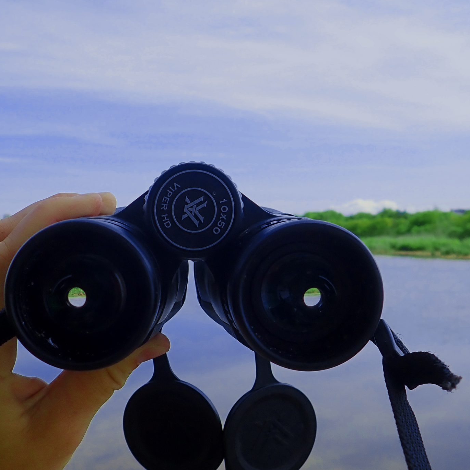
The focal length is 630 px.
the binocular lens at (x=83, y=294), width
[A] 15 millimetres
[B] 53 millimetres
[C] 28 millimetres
[B] 53 millimetres
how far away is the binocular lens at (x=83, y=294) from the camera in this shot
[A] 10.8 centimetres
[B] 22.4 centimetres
[B] 22.4 centimetres
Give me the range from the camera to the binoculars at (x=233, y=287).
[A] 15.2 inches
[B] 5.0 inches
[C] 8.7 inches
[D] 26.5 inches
[C] 8.7 inches
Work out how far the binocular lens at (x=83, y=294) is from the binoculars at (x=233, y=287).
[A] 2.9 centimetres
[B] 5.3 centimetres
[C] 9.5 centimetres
[B] 5.3 centimetres
